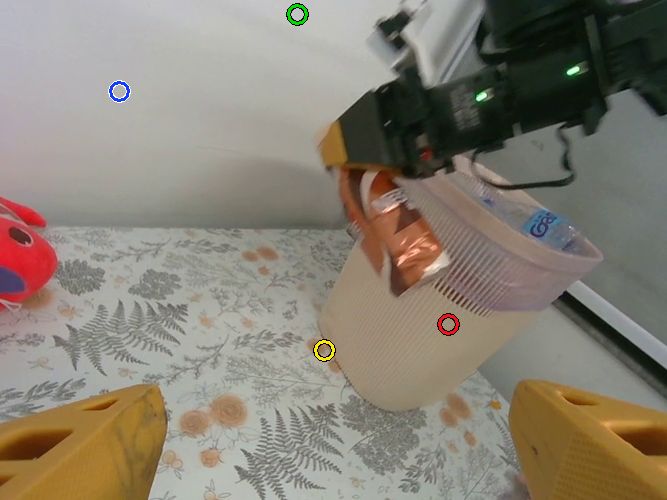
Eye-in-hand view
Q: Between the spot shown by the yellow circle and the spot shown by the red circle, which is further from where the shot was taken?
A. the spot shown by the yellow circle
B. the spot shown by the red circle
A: A
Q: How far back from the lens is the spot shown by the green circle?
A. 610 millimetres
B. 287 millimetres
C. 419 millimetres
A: A
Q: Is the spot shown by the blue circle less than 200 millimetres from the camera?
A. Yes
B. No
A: B
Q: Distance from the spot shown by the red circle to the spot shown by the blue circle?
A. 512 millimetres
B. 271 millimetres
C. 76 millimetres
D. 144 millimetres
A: A
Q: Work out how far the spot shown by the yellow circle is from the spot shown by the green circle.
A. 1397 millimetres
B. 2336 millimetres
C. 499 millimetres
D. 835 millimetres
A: C
